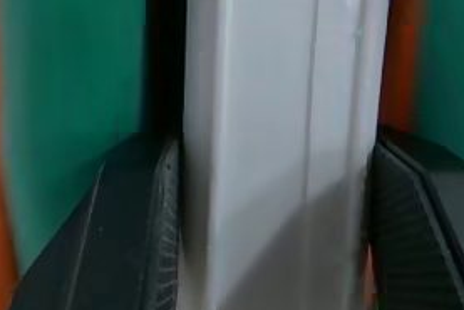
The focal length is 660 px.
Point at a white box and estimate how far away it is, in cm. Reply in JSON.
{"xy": [277, 87], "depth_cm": 8.3}
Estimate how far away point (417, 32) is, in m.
0.10
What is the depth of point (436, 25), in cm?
9.5
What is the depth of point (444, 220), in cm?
6.9
